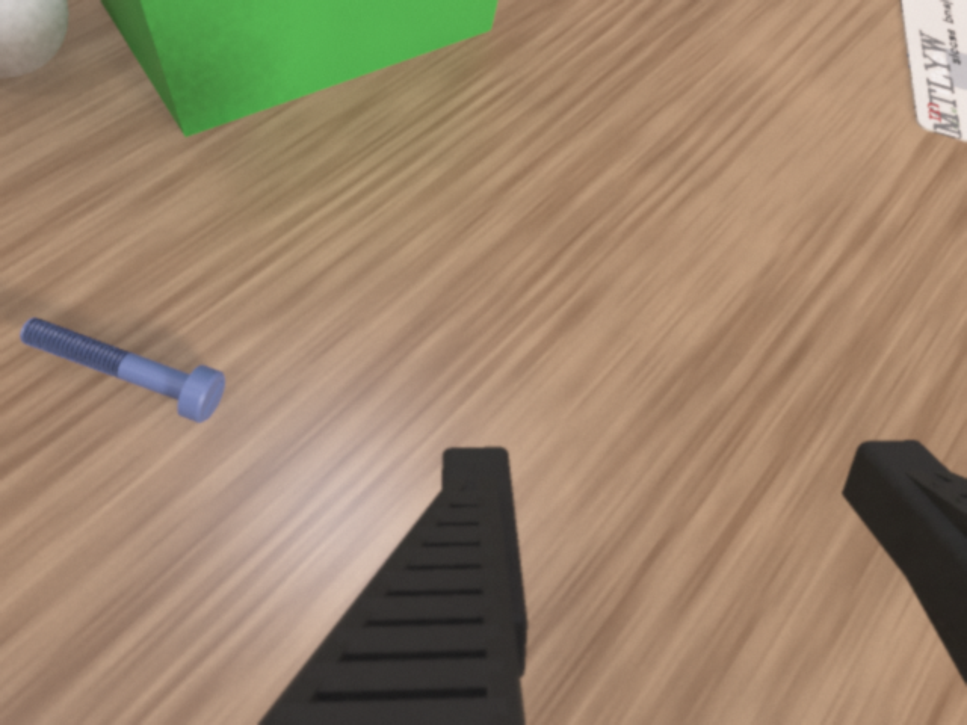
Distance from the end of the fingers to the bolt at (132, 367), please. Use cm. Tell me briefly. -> Measured from the fingertips, the bolt at (132, 367) is 10.7 cm away.
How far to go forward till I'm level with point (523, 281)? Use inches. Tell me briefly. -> Along where the gripper points, the separation between its tips and point (523, 281) is 3.5 in.
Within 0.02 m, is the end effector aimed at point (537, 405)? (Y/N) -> N
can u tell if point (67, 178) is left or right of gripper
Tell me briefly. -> Aligning the TCP with point (67, 178) requires a shift to the left.
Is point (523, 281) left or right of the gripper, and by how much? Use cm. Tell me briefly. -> The sideways correction needed to align the end effector with point (523, 281) is 1.2 cm left.
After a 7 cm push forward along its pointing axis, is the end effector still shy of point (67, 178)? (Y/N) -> Y
